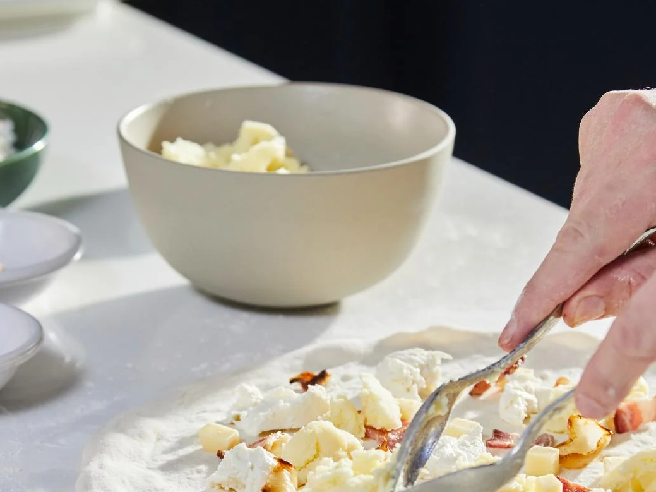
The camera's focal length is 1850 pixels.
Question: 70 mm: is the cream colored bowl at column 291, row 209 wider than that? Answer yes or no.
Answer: yes

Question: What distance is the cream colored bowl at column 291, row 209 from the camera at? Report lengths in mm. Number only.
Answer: 862

